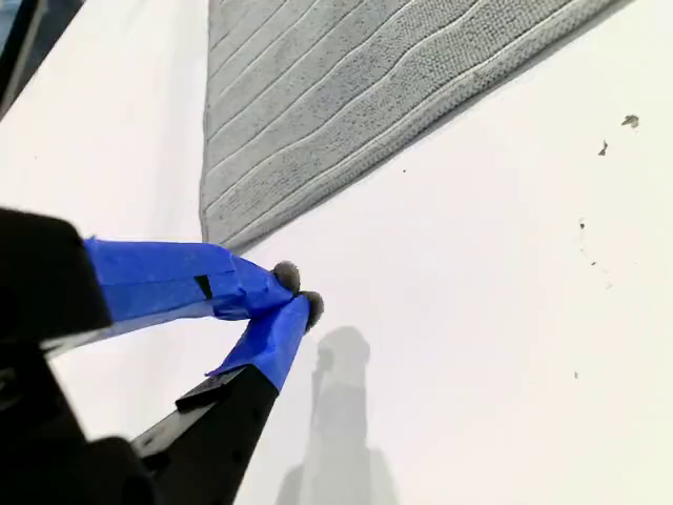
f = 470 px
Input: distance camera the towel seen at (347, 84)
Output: approx. 18.8 cm
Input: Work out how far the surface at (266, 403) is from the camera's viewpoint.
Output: approx. 10.2 cm
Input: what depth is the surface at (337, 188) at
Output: approx. 17.7 cm
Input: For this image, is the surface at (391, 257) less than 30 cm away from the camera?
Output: yep
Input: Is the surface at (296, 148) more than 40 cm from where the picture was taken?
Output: nope
